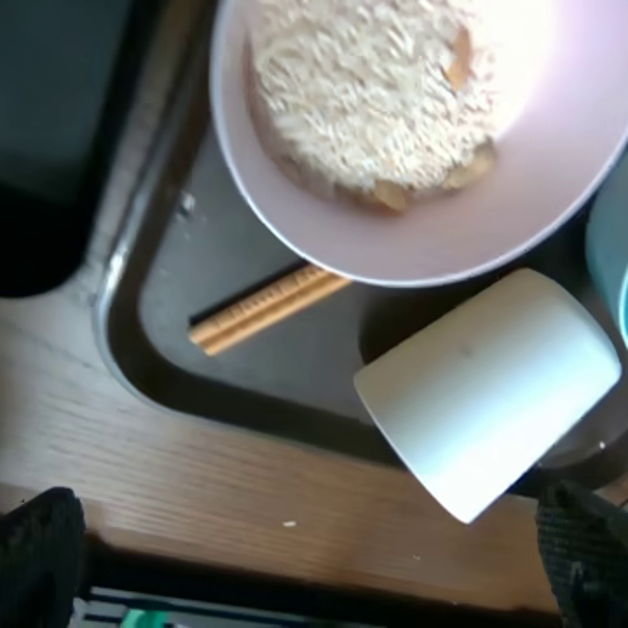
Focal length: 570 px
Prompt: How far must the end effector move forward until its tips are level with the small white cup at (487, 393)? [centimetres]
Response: 10.1 centimetres

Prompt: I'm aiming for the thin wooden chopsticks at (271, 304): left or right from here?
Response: left

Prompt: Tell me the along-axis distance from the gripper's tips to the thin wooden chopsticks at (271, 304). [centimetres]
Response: 14.1 centimetres

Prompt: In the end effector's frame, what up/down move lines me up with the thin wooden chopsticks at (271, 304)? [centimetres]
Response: 2.6 centimetres down

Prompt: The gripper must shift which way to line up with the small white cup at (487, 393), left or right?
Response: right

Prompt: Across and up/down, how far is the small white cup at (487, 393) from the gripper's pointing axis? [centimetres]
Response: 6.6 centimetres right, 4.3 centimetres down

